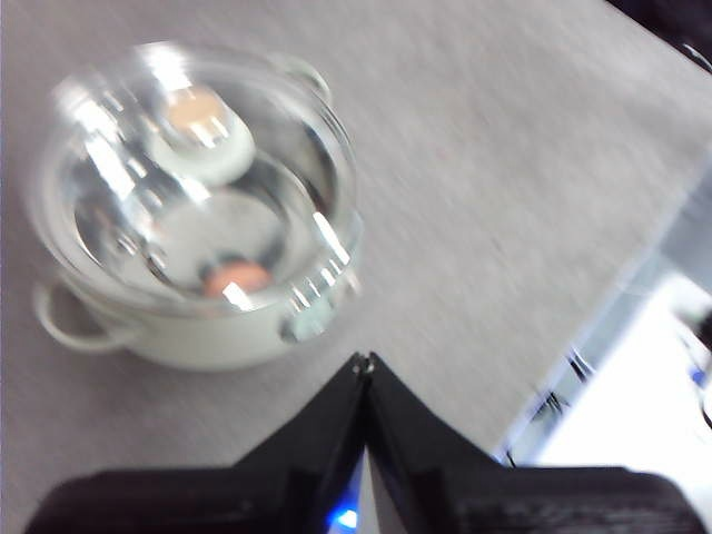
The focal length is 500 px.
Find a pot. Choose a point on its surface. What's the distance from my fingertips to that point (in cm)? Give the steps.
Where the fingertips would meet: at (363, 369), depth ≈ 13.3 cm
Pot: at (200, 335), depth ≈ 36.4 cm
Ahead = object depth − fingertip depth = 36.4 − 13.3 = 23.1 cm
Right of the fingertips ≈ -11.7 cm
Down from the fingertips ≈ 2.2 cm
Distance = √(ahead² + right² + down²) = √(23.1² + (-11.7)² + 2.2²) = 26.0 cm
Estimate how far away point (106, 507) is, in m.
0.052
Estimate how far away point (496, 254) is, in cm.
57.1
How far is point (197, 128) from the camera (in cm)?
34.2
